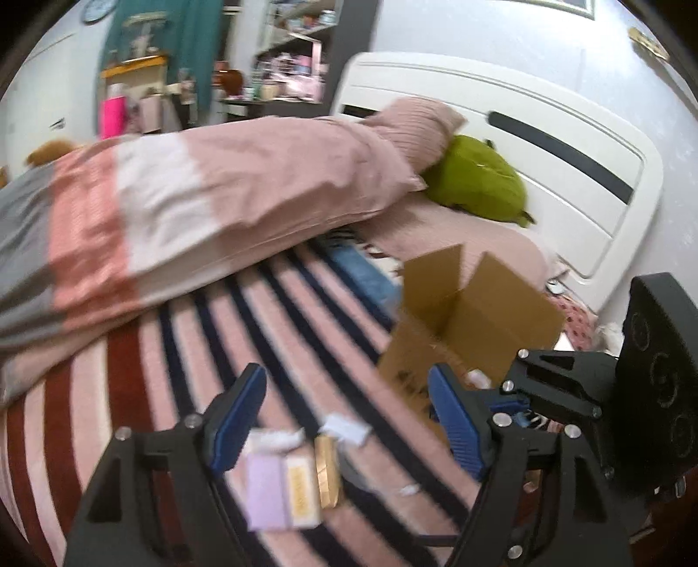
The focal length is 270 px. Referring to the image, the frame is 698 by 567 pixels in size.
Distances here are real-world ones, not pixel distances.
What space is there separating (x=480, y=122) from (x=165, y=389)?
1.074 metres

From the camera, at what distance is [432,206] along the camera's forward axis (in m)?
0.686

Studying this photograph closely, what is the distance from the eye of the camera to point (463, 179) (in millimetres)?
617

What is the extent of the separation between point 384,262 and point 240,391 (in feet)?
1.718

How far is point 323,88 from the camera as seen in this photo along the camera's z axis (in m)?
1.136

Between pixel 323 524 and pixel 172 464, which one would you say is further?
pixel 323 524

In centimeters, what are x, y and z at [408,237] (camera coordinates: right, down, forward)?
(13.5, -12.9, 57.8)

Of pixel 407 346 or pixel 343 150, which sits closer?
pixel 407 346

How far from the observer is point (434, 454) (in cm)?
28.6

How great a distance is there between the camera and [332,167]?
0.488 meters

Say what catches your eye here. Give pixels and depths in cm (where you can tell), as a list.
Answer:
- green plush toy (478, 183): 59.9 cm
- cardboard box (463, 314): 38.2 cm
- slim gold-coloured case (327, 473): 24.7 cm
- white headboard (567, 144)
- lilac booklet (266, 493): 20.6 cm
- pink duvet (227, 196): 40.5 cm

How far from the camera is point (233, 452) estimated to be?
7.2cm

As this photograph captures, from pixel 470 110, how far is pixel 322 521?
1.108m

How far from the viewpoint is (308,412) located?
1.025 feet

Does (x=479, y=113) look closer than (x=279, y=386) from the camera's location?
No

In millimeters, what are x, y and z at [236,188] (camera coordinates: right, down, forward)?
(-195, -187, 415)

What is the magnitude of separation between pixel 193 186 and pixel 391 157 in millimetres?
391

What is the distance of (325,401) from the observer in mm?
328
